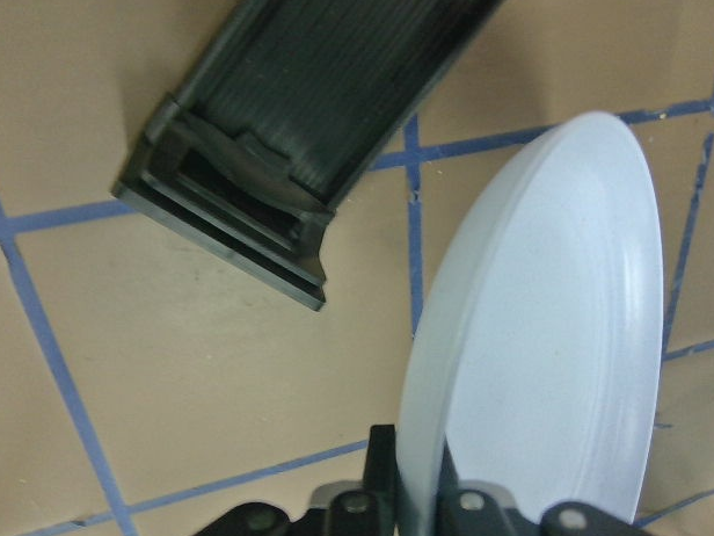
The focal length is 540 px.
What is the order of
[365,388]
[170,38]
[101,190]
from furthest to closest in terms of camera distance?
[365,388], [101,190], [170,38]

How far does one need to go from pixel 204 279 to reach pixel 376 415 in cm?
18.1

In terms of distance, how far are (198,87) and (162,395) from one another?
204 mm

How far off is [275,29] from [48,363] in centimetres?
24.0

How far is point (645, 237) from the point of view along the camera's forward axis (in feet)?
0.736

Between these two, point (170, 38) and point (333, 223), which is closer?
point (170, 38)

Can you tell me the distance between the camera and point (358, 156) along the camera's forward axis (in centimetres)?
31.9

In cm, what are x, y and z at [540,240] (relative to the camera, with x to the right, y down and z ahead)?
(6.4, -0.9, 18.7)

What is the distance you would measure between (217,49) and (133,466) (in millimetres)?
288

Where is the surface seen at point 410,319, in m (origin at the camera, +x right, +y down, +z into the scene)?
(0.040, 0.038, 0.395)

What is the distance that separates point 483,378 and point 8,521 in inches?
14.51

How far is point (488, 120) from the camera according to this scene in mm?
342

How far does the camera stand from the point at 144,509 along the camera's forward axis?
15.81 inches

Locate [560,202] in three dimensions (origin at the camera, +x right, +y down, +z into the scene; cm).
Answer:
(7.1, -2.3, 18.7)

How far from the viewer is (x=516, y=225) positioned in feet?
0.573

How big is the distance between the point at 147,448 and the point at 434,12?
0.337 metres

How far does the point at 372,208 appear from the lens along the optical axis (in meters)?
0.345

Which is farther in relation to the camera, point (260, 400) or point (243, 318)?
point (260, 400)

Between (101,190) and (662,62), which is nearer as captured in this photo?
(101,190)

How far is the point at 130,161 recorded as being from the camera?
0.258 metres

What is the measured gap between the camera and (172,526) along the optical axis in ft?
1.369

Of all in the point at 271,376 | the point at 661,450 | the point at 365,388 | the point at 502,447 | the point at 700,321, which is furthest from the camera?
the point at 661,450

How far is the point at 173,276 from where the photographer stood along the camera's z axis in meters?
0.328
